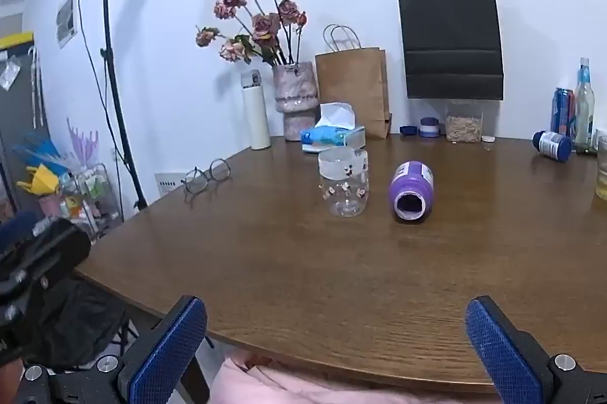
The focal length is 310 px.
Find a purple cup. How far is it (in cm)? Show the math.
Pixel: (411, 191)
Endpoints: (388, 191), (434, 191)
Size in pixels = 434 − 388 = 46 px
Physical size ≈ 6.3 cm
Depth = focal length × physical size ÷ size in pixels = 310 × 6.3 ÷ 46 = 42.5 cm
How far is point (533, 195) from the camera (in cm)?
46.2
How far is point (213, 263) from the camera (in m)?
0.379
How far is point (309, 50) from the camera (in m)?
0.893
